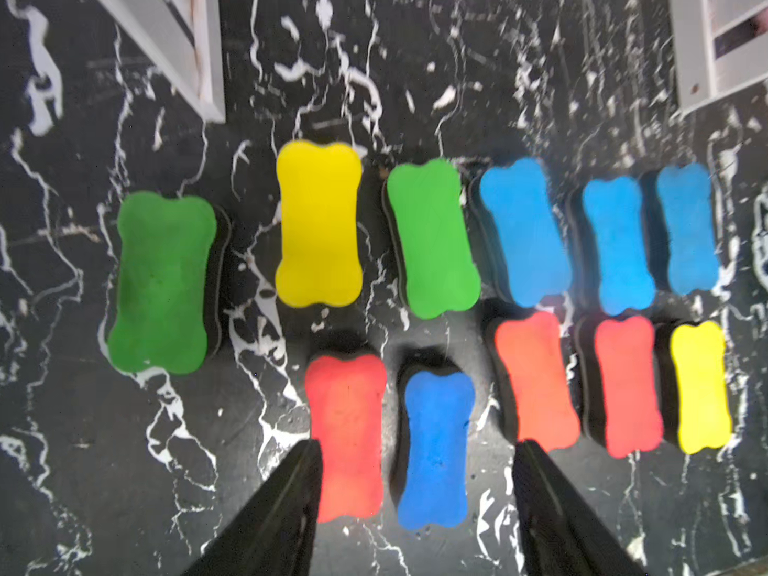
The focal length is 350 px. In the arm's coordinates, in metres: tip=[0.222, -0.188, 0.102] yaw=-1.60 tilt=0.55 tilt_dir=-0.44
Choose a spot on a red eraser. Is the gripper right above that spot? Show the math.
Red eraser: at (345, 383)
Going straight down, the gripper lands at: (383, 378)
Error right in the image ≈ -0.017 m
Error up in the image ≈ 0.000 m
Image right, in the arm's axes = (cos(yaw), sin(yaw)) = (cos(-1.60), sin(-1.60)) = (-0.029, -1.000)
Image up, in the arm's axes = (-sin(yaw), cos(yaw)) = (1.000, -0.029)
Move = error right × image right + error up × image up = -0.017 × (-0.029, -1.000) + 0.000 × (1.000, -0.029) = (0.000, 0.017) m
Goal = tip + move = (0.222, -0.188) + (0.000, 0.017) = (0.222, -0.171) m
Length of the move = √(0.000² + 0.017²) = 0.017 m
Lined up (within 0.02 m)? 0.017 < 0.02, so yes
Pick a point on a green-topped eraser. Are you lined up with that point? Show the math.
Green-topped eraser: at (422, 192)
Going straight down, the gripper lands at: (383, 378)
Error right in the image ≈ 0.020 m
Error up in the image ≈ 0.085 m
Image right, in the arm's axes = (cos(yaw), sin(yaw)) = (cos(-1.60), sin(-1.60)) = (-0.029, -1.000)
Image up, in the arm's axes = (-sin(yaw), cos(yaw)) = (1.000, -0.029)
Move = error right × image right + error up × image up = 0.020 × (-0.029, -1.000) + 0.085 × (1.000, -0.029) = (0.084, -0.022) m
Goal = tip + move = (0.222, -0.188) + (0.084, -0.022) = (0.306, -0.210) m
Length of the move = √(0.084² + (-0.022)²) = 0.087 m
Lined up (within 0.02 m)? 0.087 ≥ 0.02, so no
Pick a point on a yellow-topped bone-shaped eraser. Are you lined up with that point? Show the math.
Yellow-topped bone-shaped eraser: at (317, 172)
Going straight down, the gripper lands at: (383, 378)
Error right in the image ≈ -0.031 m
Error up in the image ≈ 0.091 m
Image right, in the arm's axes = (cos(yaw), sin(yaw)) = (cos(-1.60), sin(-1.60)) = (-0.029, -1.000)
Image up, in the arm's axes = (-sin(yaw), cos(yaw)) = (1.000, -0.029)
Move = error right × image right + error up × image up = -0.031 × (-0.029, -1.000) + 0.091 × (1.000, -0.029) = (0.092, 0.028) m
Goal = tip + move = (0.222, -0.188) + (0.092, 0.028) = (0.314, -0.160) m
Length of the move = √(0.092² + 0.028²) = 0.096 m
Lined up (within 0.02 m)? 0.096 ≥ 0.02, so no
